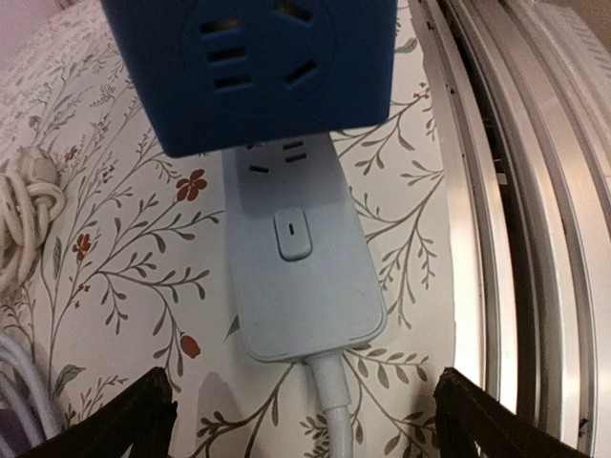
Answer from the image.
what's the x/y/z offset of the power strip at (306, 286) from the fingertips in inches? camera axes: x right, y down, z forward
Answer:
0.0, -1.3, 0.1
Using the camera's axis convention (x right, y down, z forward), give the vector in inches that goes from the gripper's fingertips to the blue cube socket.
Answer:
-0.6, -3.3, -1.2
